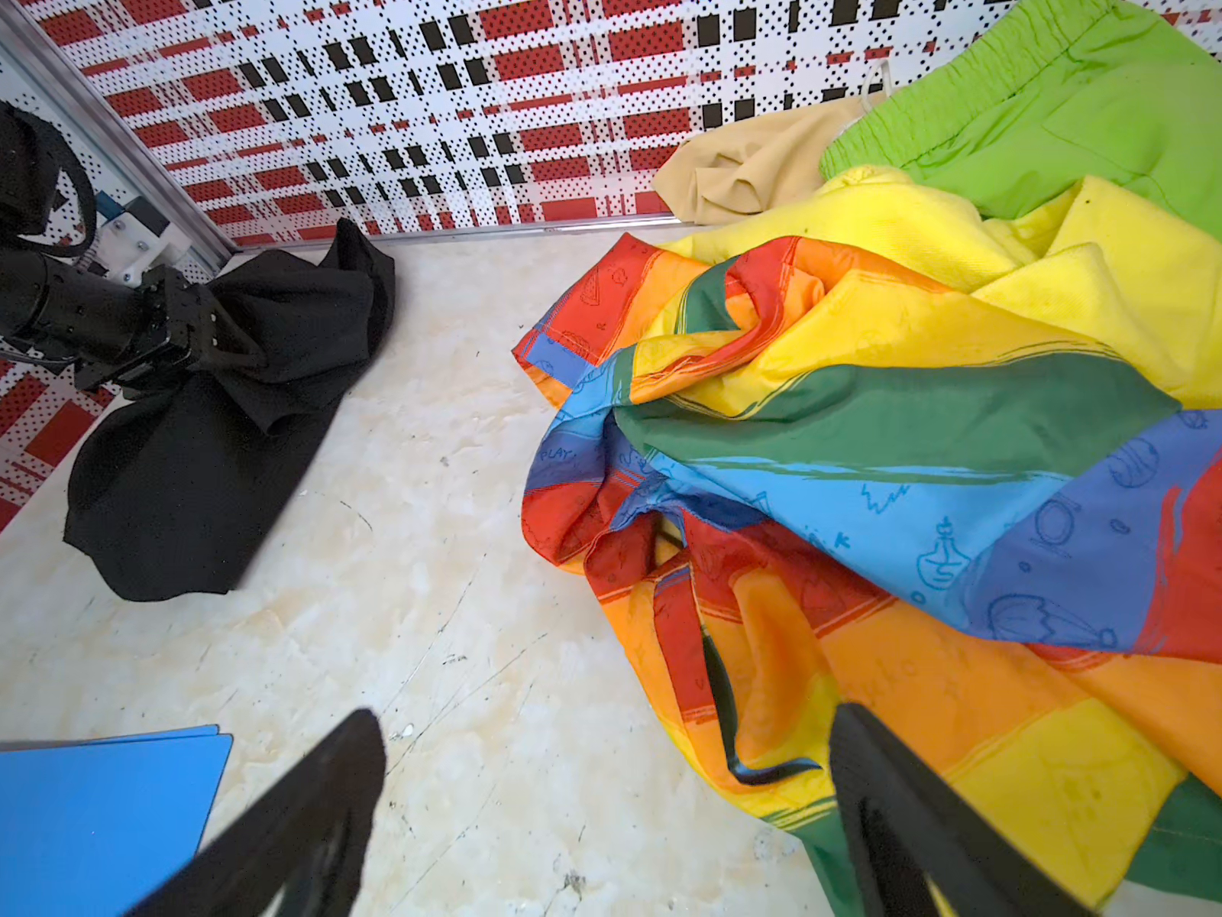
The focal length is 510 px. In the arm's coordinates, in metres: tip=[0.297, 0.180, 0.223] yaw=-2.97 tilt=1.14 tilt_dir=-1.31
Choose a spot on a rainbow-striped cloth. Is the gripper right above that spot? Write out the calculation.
Rainbow-striped cloth: pixel (902, 476)
Where the gripper would land: (692, 822)
Offset right in the image ≈ 0.094 m
Offset up in the image ≈ 0.084 m
Image right, in the arm's axes = (cos(yaw), sin(yaw)) = (cos(-2.97), sin(-2.97)) = (-0.985, -0.171)
Image up, in the arm's axes = (-sin(yaw), cos(yaw)) = (0.171, -0.985)
Move = offset right × image right + offset up × image up = 0.094 × (-0.985, -0.171) + 0.084 × (0.171, -0.985) = (-0.078, -0.099) m
New position = tip + move = (0.297, 0.180) + (-0.078, -0.099) = (0.219, 0.081) m
Distance to move = √((-0.078)² + (-0.099)²) = 0.126 m
Lined up (within 0.02 m)? 0.126 ≥ 0.02, so no
